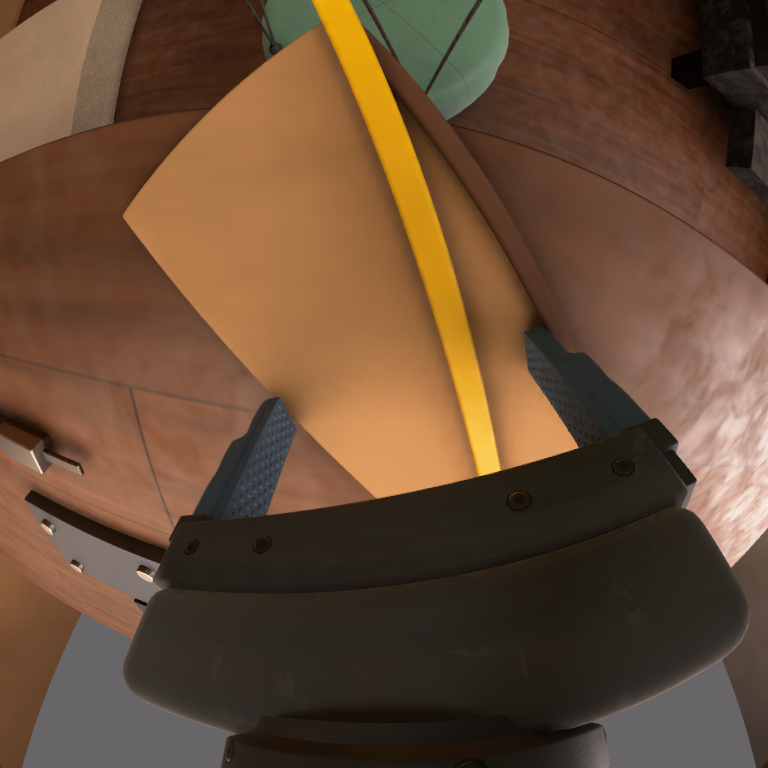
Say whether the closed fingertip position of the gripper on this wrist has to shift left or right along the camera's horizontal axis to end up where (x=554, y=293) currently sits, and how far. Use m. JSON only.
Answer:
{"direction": "right", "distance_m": 0.069}

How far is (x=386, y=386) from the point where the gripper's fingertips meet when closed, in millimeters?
8

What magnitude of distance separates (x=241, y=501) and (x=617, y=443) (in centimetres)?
10.9

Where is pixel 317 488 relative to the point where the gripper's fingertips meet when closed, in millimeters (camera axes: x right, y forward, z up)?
(-49, 51, -64)

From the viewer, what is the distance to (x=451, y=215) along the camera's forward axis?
12.0cm

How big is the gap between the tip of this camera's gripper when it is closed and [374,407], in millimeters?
19

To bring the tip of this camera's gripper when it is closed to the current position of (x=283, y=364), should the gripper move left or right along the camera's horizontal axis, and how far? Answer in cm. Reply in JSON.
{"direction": "left", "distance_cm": 5.3}

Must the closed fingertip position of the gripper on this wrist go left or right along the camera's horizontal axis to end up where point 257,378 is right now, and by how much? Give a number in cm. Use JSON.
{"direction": "left", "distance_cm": 6.7}

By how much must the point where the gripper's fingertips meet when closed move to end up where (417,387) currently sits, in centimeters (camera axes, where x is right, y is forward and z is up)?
(0.7, 0.4, -0.2)

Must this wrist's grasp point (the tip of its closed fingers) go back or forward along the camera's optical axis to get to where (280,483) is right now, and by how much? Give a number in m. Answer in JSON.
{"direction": "forward", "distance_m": 0.051}

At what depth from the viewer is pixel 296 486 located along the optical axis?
20.4cm

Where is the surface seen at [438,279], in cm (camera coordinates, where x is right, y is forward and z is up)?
(2.0, 12.1, 3.8)

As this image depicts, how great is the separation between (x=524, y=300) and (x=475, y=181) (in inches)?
2.09

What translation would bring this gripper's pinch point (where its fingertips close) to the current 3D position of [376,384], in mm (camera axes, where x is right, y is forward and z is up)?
(-12, 4, 0)

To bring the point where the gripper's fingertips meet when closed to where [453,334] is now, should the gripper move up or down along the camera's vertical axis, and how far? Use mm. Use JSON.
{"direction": "up", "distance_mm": 19}

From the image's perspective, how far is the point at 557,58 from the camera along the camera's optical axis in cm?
55.2

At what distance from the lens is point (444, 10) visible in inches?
15.24

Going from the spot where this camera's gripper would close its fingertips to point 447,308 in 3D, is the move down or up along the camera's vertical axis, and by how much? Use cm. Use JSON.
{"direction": "up", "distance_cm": 2.8}

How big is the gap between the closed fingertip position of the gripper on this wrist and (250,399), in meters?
0.081

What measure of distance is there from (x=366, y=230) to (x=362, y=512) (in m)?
0.102
